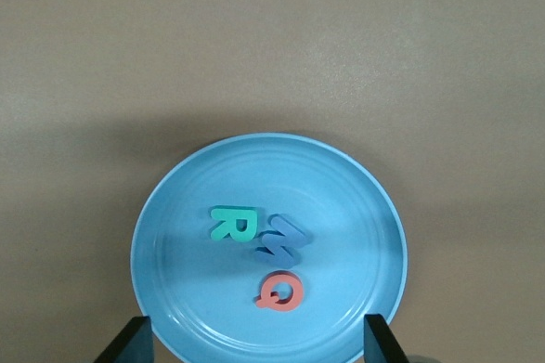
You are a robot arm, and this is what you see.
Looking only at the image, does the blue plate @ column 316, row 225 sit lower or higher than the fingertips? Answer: higher
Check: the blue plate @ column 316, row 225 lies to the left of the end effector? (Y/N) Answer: N
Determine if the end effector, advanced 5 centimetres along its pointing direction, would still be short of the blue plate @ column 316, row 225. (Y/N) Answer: Y
